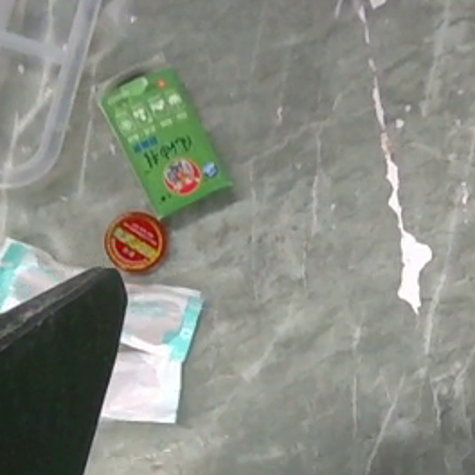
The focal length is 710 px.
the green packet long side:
6 cm
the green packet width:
3 cm
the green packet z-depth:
29 cm
